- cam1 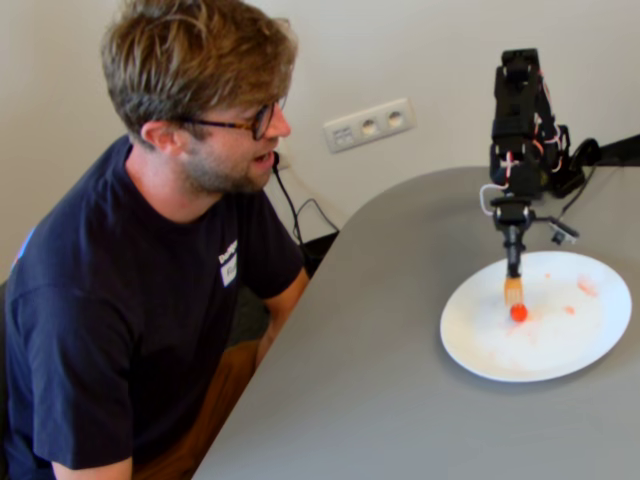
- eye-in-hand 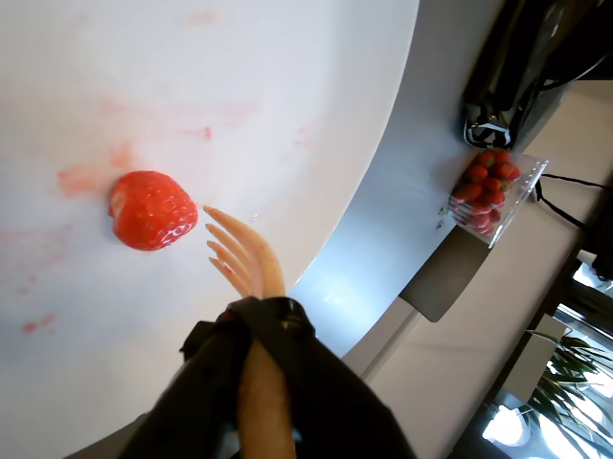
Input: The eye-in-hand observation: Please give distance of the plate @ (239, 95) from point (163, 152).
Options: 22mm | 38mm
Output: 38mm
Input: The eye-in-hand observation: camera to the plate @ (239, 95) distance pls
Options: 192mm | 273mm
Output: 192mm
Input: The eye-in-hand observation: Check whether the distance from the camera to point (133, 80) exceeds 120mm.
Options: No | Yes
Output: Yes
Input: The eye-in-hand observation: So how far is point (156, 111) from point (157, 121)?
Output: 4mm
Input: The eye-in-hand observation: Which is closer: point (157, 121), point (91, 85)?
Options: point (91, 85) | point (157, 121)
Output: point (91, 85)
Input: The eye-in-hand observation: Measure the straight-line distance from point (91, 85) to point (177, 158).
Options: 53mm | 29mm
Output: 53mm
